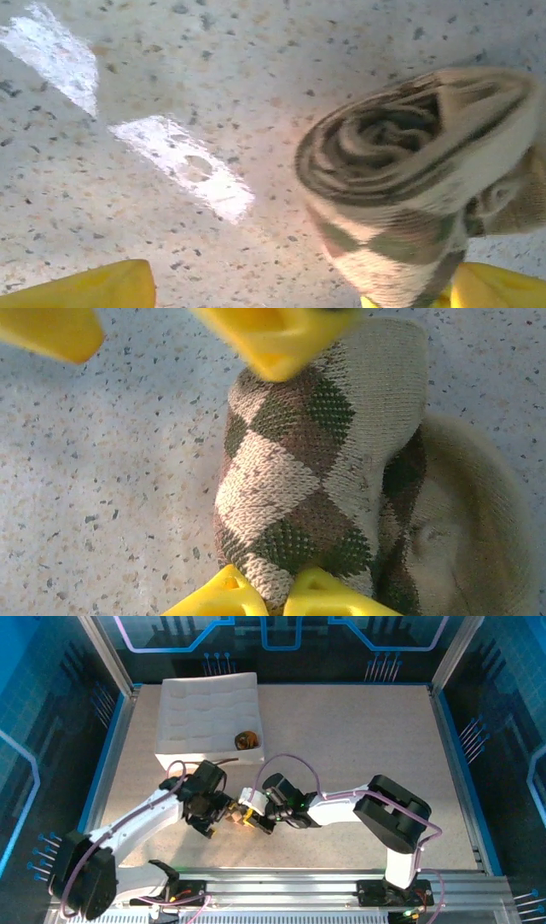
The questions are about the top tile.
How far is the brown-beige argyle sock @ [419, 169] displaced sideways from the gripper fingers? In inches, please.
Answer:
1.2in right
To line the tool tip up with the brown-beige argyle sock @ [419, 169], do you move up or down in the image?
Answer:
up
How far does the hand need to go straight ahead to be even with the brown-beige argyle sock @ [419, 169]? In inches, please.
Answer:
0.7in
